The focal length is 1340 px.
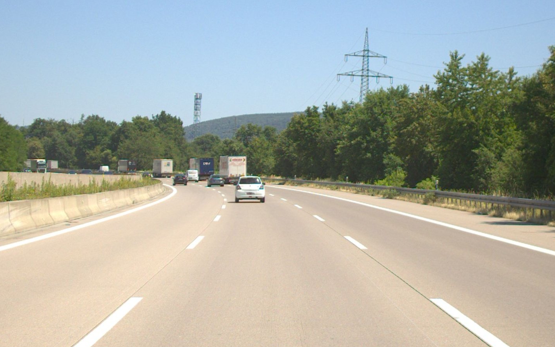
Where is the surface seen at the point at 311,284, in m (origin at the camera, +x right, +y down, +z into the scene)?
(0.50, 1.62, 19.69)

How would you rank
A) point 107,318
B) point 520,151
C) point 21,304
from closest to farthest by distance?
point 107,318, point 21,304, point 520,151

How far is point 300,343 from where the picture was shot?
40.9 feet

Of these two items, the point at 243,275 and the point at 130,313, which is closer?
the point at 130,313

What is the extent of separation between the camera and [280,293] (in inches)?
701

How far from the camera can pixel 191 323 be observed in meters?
14.1

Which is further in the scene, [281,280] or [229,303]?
[281,280]

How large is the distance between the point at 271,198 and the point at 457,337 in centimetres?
6177

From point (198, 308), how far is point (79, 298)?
2.16 meters

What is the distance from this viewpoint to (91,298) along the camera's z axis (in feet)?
55.8

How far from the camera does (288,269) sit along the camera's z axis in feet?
73.8

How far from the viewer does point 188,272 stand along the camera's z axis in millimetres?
21660

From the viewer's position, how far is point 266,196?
74.3 meters

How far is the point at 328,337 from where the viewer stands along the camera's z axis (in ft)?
42.5

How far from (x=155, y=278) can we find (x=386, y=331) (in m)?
7.44

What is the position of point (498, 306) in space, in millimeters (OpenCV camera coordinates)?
(2685, 1610, 16210)

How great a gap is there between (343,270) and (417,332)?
29.5 ft

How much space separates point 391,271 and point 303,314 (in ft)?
22.7

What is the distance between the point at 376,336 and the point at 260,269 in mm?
9521

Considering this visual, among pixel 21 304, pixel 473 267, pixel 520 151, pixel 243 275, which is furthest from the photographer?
pixel 520 151

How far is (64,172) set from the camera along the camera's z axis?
197 ft

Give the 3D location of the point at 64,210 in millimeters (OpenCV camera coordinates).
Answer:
(-7000, 1223, 43999)

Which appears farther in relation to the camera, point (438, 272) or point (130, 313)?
point (438, 272)
